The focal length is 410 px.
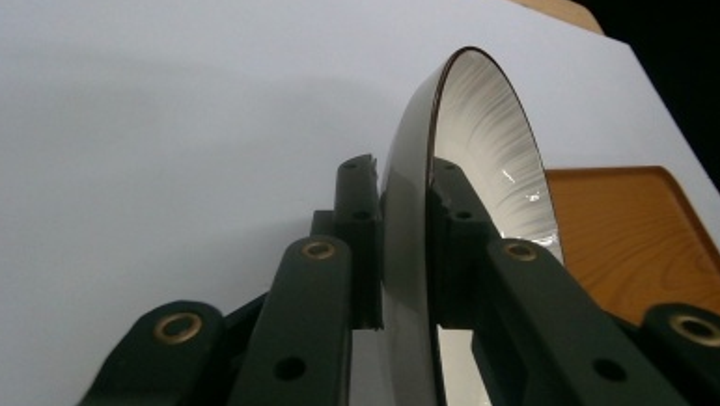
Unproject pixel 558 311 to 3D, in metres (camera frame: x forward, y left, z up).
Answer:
(0.061, -0.030, -0.017)

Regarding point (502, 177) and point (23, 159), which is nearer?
point (23, 159)

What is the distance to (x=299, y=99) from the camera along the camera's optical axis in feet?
0.747

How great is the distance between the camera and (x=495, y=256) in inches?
2.96

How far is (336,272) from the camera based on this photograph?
0.070 meters

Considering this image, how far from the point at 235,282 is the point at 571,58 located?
0.509m

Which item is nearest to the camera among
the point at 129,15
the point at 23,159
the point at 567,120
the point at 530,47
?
the point at 23,159

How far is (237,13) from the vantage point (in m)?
0.231

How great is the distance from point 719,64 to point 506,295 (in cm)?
139.9

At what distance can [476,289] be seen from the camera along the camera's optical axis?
3.29 inches

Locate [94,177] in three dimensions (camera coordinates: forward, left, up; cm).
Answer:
(15.6, 10.1, 1.0)

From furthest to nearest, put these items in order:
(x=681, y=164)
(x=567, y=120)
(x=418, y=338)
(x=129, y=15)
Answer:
(x=681, y=164)
(x=567, y=120)
(x=129, y=15)
(x=418, y=338)

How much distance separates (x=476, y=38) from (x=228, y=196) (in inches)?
11.95

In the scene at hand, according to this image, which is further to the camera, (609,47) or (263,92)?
(609,47)

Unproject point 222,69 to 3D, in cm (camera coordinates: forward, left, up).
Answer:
(20.9, 7.0, 6.9)

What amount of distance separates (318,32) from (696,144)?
1266 mm

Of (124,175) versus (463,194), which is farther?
(124,175)

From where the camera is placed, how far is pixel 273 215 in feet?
0.619

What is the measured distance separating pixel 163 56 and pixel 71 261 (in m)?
0.104

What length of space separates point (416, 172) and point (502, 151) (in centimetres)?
11.8

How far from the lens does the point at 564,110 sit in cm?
41.8

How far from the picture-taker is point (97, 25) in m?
0.183

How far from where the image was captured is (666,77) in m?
1.131
